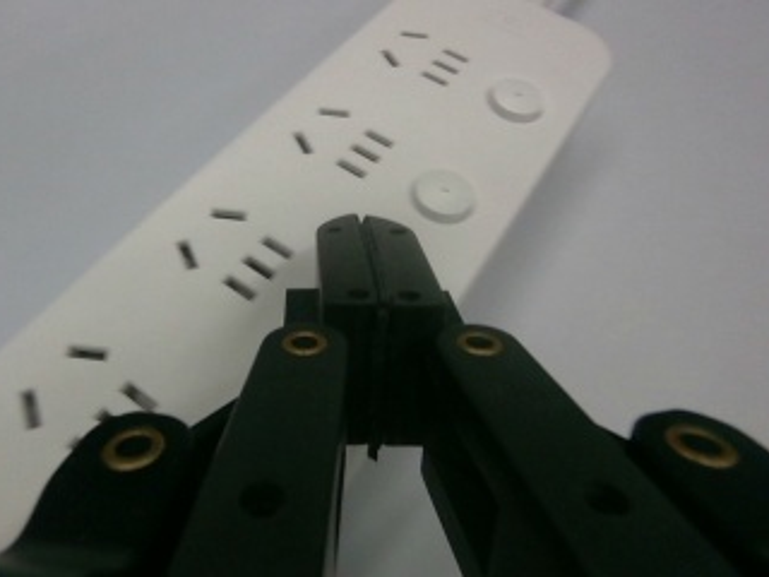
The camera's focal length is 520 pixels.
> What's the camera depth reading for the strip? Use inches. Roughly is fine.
5
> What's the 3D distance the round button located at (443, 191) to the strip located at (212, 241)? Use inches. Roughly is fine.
2
